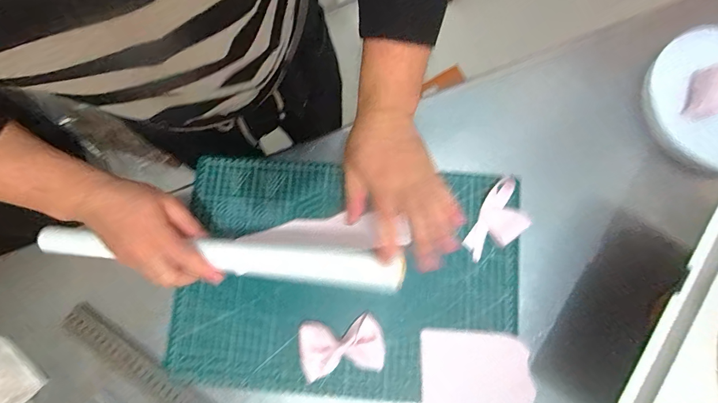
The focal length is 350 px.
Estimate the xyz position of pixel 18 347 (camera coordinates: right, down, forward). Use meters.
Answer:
(-0.459, 0.197, 0.476)

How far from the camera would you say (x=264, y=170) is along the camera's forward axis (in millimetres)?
493

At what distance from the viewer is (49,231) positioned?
451 mm

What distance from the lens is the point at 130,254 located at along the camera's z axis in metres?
0.367

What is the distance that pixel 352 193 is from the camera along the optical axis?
35.8 cm

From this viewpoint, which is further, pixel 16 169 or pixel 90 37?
pixel 16 169

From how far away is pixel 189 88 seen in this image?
31.5cm

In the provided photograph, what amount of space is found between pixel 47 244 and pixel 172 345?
20.4cm

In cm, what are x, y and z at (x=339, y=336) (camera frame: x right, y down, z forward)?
(-2.5, 17.2, 44.9)

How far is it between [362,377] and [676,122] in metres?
0.552

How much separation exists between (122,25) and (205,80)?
0.097 metres

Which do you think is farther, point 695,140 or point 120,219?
point 695,140

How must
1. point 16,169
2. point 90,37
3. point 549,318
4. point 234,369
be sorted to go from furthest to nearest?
point 549,318 > point 234,369 > point 16,169 > point 90,37

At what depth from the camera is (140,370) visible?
450 millimetres

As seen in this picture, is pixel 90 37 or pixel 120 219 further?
pixel 120 219

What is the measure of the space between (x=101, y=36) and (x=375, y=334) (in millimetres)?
391

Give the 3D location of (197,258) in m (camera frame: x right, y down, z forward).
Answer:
(-0.172, 0.060, 0.375)

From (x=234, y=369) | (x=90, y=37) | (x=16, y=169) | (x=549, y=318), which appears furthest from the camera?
(x=549, y=318)

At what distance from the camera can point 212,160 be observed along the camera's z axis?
0.501m

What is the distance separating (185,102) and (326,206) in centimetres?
22.0

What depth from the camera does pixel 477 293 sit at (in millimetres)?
460

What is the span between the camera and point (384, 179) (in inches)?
12.96
